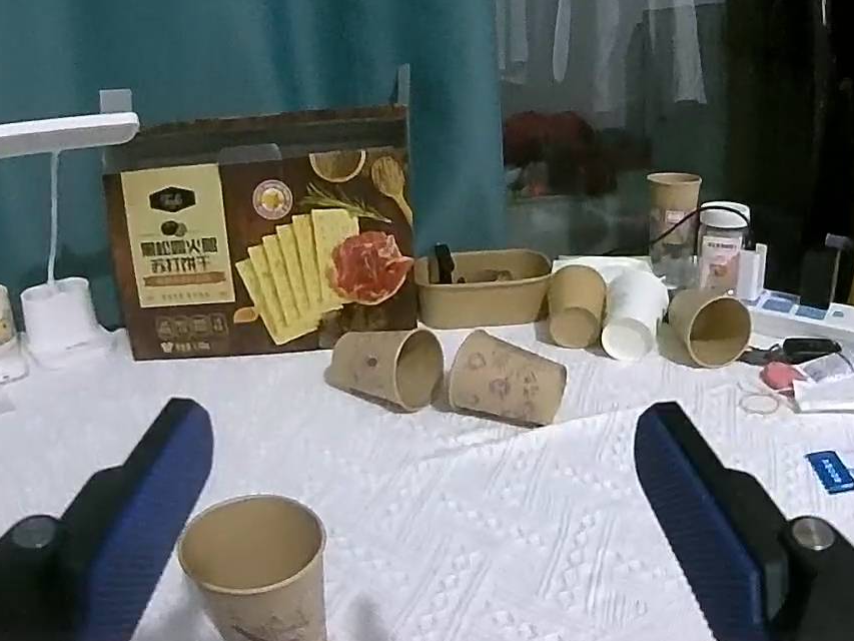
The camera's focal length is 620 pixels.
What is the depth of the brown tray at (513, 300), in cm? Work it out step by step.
Real span ≈ 15.1 cm
Edge pixels: (418, 293), (547, 283)
Span in the image = √((547 − 418)² + (293 − 283)²) = 129 px
Depth = focal length × real span / span in the image = 620 × 15.1 / 129 = 72.6 cm
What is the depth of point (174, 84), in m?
0.687
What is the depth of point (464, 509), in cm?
40.9
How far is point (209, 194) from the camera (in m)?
0.616
